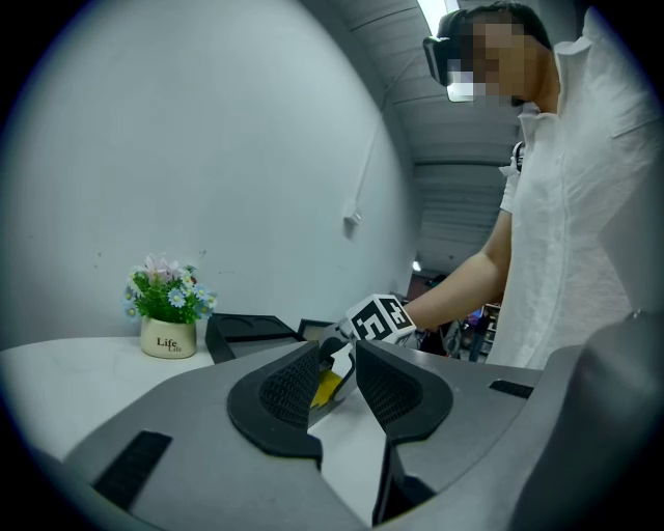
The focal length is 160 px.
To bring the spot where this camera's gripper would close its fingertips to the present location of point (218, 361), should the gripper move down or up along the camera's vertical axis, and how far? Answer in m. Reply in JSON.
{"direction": "down", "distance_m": 0.146}

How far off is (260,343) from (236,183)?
0.41 metres

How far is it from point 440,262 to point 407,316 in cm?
432.2

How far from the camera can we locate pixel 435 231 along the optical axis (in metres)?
3.00

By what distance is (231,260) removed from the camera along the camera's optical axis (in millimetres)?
384

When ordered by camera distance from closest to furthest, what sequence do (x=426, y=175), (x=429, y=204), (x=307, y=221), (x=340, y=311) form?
(x=307, y=221) < (x=340, y=311) < (x=426, y=175) < (x=429, y=204)

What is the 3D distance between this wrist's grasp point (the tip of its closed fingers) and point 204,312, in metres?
0.30

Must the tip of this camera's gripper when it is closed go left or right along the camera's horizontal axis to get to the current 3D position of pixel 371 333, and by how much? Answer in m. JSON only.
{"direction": "right", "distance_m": 0.043}

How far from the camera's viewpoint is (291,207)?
49.9 centimetres

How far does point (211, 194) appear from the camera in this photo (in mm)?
306

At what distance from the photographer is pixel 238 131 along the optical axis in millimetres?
303

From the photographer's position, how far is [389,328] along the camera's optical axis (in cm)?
18.4

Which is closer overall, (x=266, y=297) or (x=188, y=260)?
(x=188, y=260)

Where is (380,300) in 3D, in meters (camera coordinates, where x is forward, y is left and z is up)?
(0.210, -0.063, -0.049)

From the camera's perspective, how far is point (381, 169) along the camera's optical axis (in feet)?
3.12

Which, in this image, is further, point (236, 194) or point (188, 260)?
point (236, 194)

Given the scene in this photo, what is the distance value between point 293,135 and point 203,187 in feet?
1.10

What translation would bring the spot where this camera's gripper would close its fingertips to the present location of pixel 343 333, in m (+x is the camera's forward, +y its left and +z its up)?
(0.135, -0.007, -0.059)

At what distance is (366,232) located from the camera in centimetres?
94.2

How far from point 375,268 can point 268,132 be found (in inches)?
39.89

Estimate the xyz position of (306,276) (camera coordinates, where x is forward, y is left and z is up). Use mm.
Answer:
(619, 112, -45)

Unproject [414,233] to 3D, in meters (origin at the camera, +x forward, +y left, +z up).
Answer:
(2.065, -1.131, 0.446)

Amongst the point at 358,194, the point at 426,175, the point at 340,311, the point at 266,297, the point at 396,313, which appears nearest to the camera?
the point at 396,313

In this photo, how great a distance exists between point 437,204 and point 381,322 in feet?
9.11

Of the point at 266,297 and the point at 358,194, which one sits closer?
the point at 266,297

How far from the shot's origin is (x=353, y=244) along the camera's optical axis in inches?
33.28

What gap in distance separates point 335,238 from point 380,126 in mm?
895
